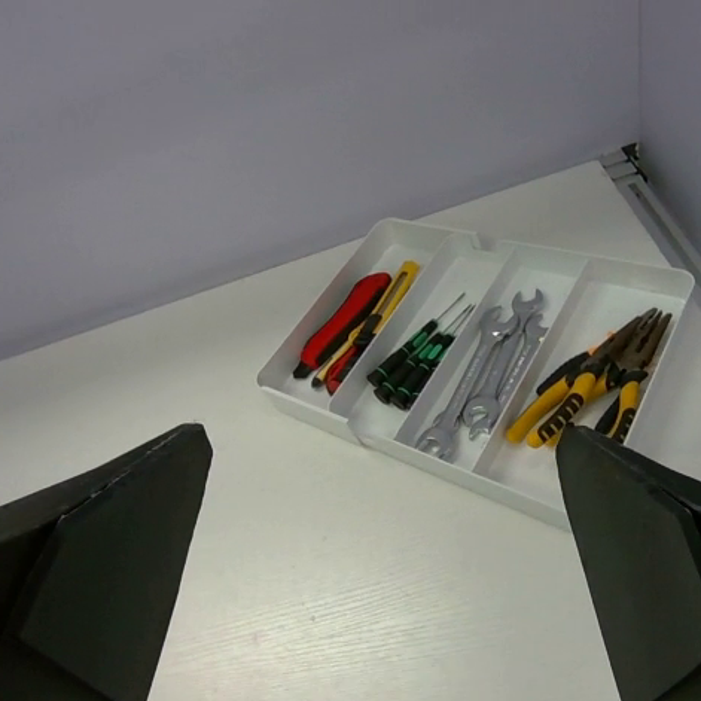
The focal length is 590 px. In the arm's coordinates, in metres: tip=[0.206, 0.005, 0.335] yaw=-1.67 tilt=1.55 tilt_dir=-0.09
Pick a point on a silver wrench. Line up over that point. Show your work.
Silver wrench: pixel (438, 442)
Where the gripper would land: (536, 686)
Offset right in the image ≈ -0.055 m
Offset up in the image ≈ 0.199 m
Image right, in the arm's axes = (cos(yaw), sin(yaw)) = (cos(-1.67), sin(-1.67)) = (-0.099, -0.995)
Image up, in the arm's axes = (-sin(yaw), cos(yaw)) = (0.995, -0.099)
Move = offset right × image right + offset up × image up = -0.055 × (-0.099, -0.995) + 0.199 × (0.995, -0.099) = (0.203, 0.035) m
Goal = tip + move = (0.206, 0.005) + (0.203, 0.035) = (0.409, 0.040) m
Distance to move = √(0.203² + 0.035²) = 0.206 m
Lined up before moving (within 0.02 m)? 0.206 ≥ 0.02, so no
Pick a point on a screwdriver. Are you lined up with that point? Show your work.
Screwdriver: pixel (405, 395)
Where the gripper would land: (536, 686)
Offset right in the image ≈ -0.082 m
Offset up in the image ≈ 0.252 m
Image right, in the arm's axes = (cos(yaw), sin(yaw)) = (cos(-1.67), sin(-1.67)) = (-0.099, -0.995)
Image up, in the arm's axes = (-sin(yaw), cos(yaw)) = (0.995, -0.099)
Move = offset right × image right + offset up × image up = -0.082 × (-0.099, -0.995) + 0.252 × (0.995, -0.099) = (0.259, 0.057) m
Goal = tip + move = (0.206, 0.005) + (0.259, 0.057) = (0.465, 0.062) m
Distance to move = √(0.259² + 0.057²) = 0.265 m
Lined up (within 0.02 m)? 0.265 ≥ 0.02, so no
